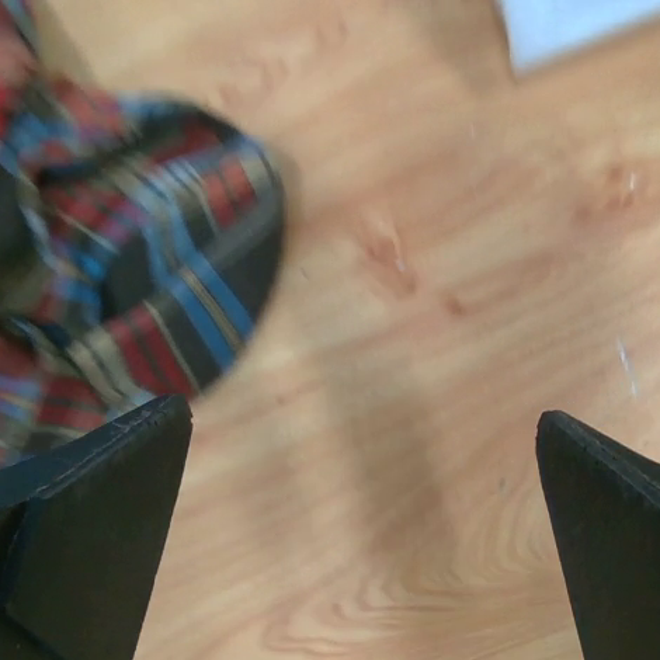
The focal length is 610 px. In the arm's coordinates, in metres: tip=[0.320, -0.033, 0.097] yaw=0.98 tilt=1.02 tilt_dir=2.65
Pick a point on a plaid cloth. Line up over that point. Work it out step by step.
Plaid cloth: pixel (20, 225)
Where the gripper would land: (398, 423)
Error right in the picture ~ -0.127 m
Error up in the picture ~ 0.065 m
Picture right, in the arm's axes = (cos(yaw), sin(yaw)) = (cos(0.98), sin(0.98)) = (0.557, 0.830)
Picture up, in the arm's axes = (-sin(yaw), cos(yaw)) = (-0.830, 0.557)
Move = error right * picture right + error up * picture up = -0.127 * (0.557, 0.830) + 0.065 * (-0.830, 0.557) = (-0.125, -0.069) m
Goal = tip + move = (0.320, -0.033) + (-0.125, -0.069) = (0.195, -0.102) m
Length of the move = sqrt((-0.125)**2 + (-0.069)**2) = 0.143 m
Lined up before moving (within 0.02 m)? 0.143 >= 0.02, so no
